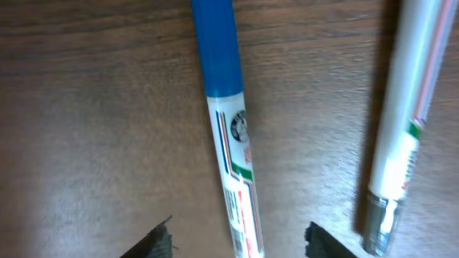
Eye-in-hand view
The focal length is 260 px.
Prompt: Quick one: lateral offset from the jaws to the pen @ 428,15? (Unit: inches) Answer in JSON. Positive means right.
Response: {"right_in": 2.5}

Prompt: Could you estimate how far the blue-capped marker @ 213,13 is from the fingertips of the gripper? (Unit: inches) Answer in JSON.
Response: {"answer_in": 3.1}

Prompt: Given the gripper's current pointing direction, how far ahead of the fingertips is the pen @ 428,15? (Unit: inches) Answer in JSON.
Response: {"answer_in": 1.1}

